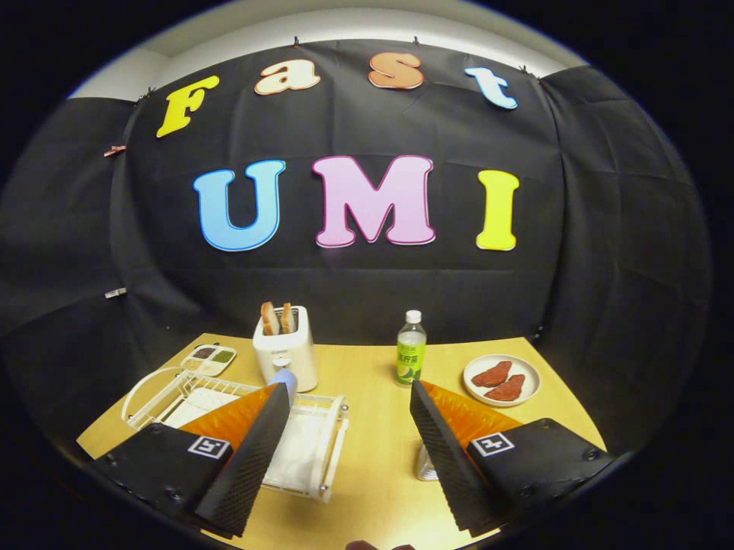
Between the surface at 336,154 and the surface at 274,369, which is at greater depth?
the surface at 336,154
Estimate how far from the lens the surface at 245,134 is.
approx. 58.3 cm
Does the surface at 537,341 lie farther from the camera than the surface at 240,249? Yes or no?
yes
